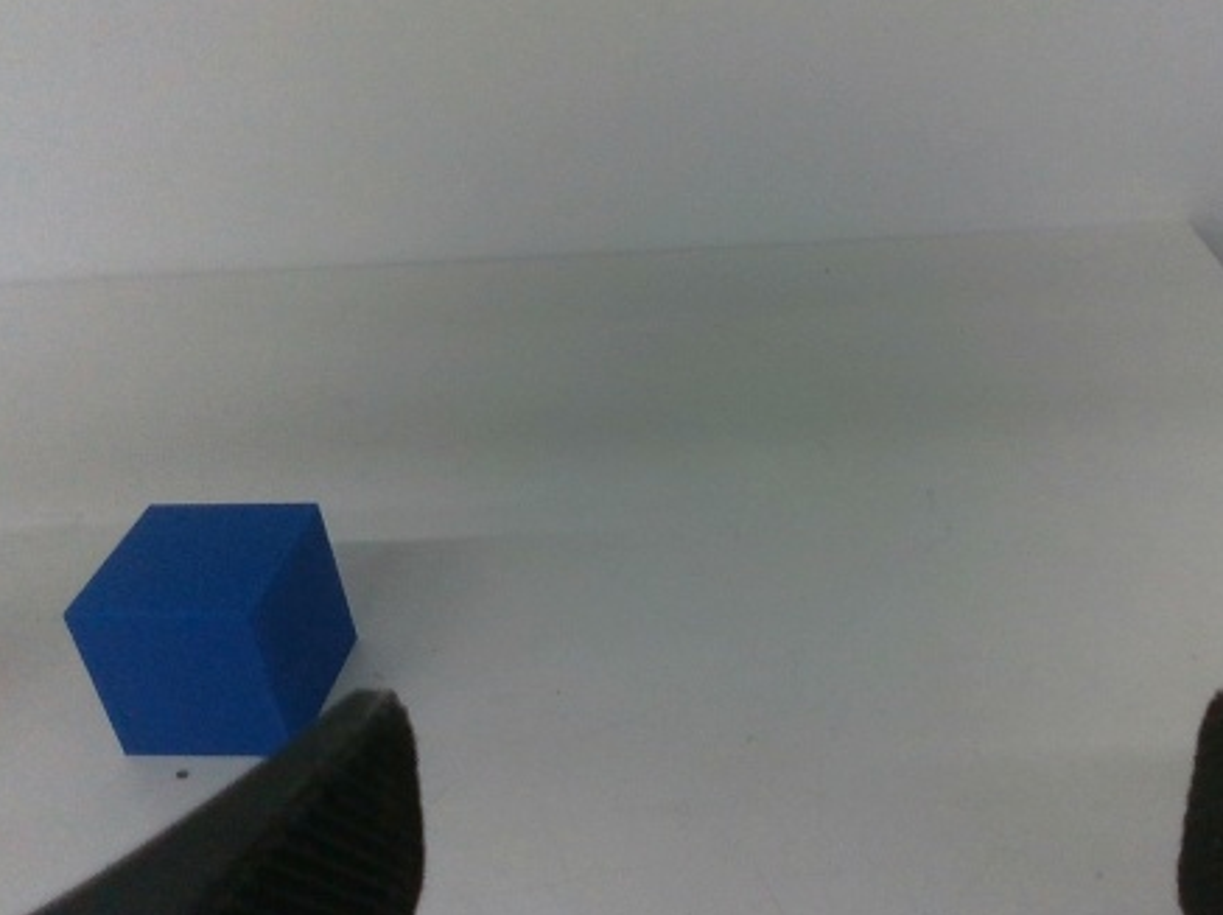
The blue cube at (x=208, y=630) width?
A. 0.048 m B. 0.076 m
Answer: B
